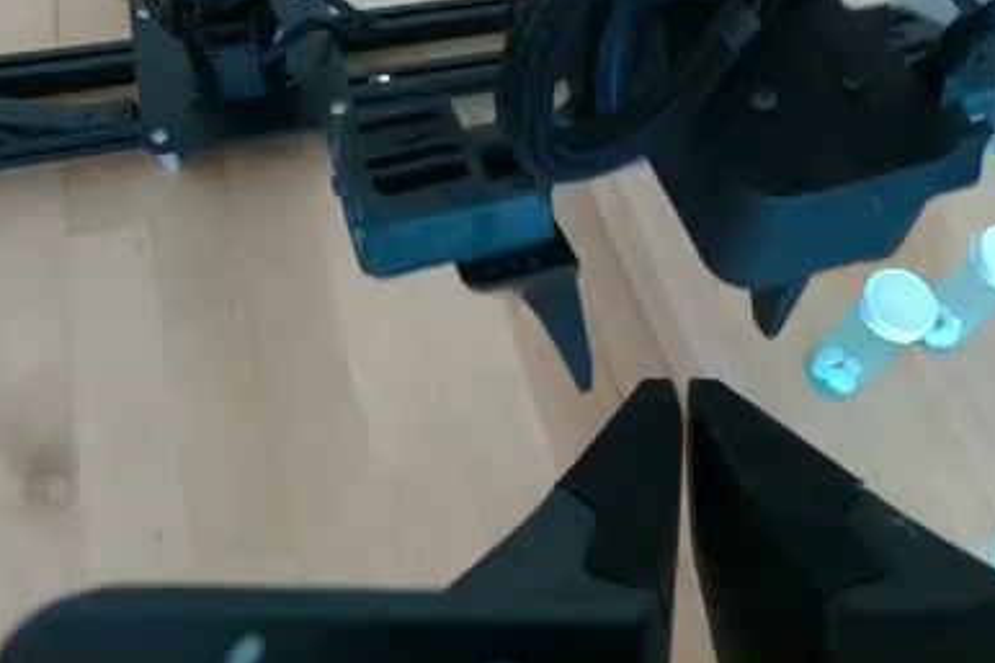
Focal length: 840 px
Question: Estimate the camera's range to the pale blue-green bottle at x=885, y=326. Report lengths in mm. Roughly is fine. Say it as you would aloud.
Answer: Three hundred millimetres.

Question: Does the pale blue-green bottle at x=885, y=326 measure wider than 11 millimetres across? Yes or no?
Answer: Yes.

